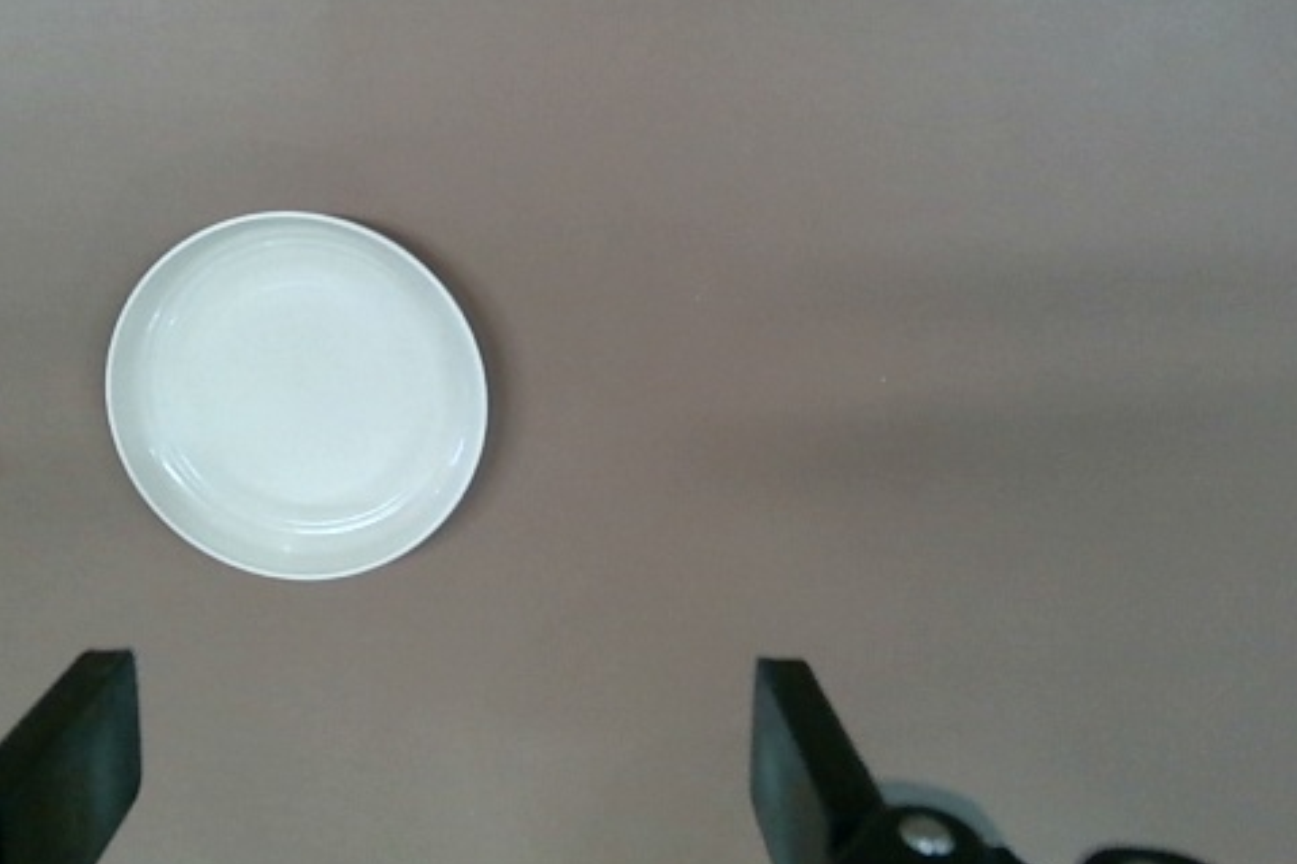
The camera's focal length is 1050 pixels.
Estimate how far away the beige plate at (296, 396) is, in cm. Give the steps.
True span ≈ 20.0 cm
Edge pixels: (160, 259), (434, 533)
Span in the image = √((434 − 160)² + (533 − 259)²) = 387 px
Depth = focal length × true span / span in the image = 1050 × 20.0 / 387 = 54.3 cm
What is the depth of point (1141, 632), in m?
0.578
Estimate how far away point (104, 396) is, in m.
0.571
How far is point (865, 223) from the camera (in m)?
0.537
